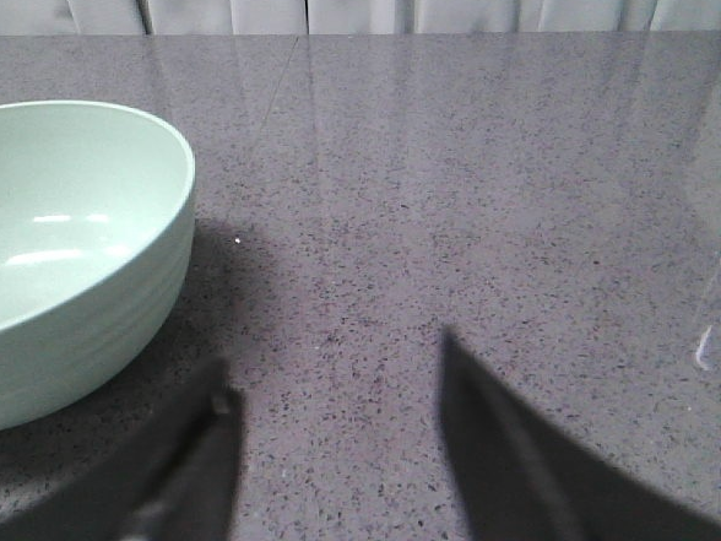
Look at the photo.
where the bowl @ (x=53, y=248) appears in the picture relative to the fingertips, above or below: above
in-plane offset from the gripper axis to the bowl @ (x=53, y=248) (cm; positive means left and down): [+16.8, +6.6]
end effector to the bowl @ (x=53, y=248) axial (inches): 9.5
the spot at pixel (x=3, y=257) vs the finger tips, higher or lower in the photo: higher
